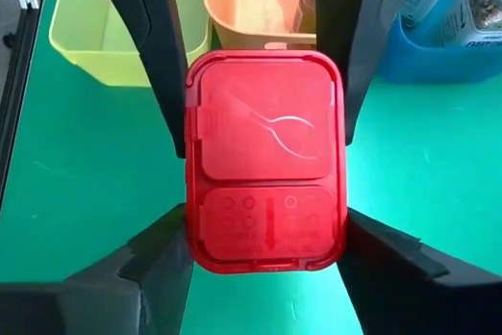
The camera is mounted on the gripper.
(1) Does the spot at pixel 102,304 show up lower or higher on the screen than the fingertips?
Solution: In the photo, the spot at pixel 102,304 appears lower than the fingertips.
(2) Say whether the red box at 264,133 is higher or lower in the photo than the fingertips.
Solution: The red box at 264,133 is higher in the photo.
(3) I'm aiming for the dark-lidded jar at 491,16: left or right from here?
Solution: Should be right.
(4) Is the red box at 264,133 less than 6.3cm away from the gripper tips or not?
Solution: Yes.
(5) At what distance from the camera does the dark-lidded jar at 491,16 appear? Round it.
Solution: Looks like 22cm.
